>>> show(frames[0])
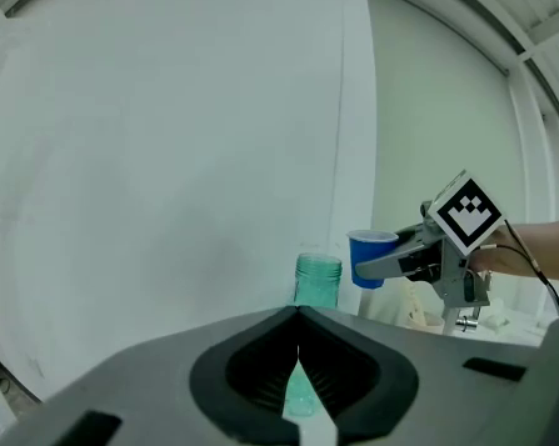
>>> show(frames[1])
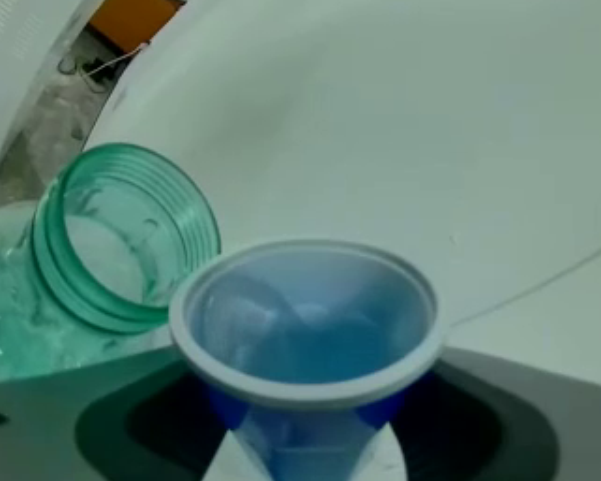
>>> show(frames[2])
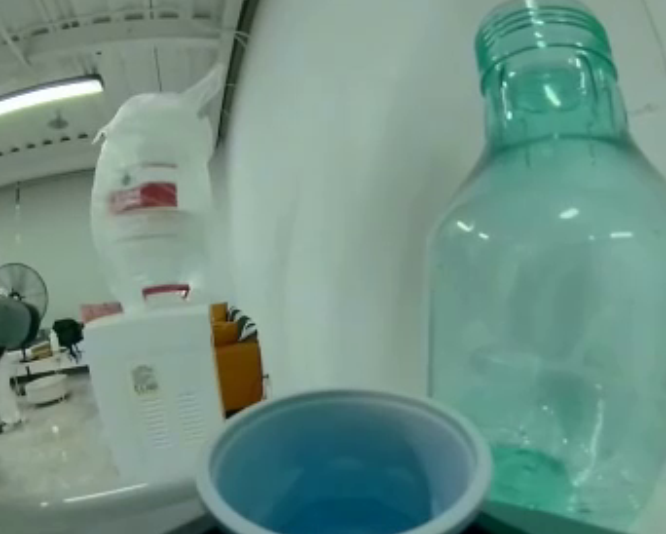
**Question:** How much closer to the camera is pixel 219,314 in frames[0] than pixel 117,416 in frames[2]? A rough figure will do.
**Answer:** 6 inches

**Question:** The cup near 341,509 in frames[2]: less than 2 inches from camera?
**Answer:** no

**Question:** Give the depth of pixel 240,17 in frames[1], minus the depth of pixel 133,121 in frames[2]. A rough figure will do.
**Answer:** -4 inches

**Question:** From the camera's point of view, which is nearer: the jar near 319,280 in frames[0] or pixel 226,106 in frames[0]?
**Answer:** the jar near 319,280 in frames[0]

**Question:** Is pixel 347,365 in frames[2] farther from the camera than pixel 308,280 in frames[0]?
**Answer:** yes

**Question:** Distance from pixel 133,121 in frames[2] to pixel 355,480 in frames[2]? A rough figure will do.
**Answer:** 31 inches

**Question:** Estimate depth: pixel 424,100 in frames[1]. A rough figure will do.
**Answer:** 7 inches

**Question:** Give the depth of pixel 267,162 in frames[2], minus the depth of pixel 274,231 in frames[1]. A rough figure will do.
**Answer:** 42 inches

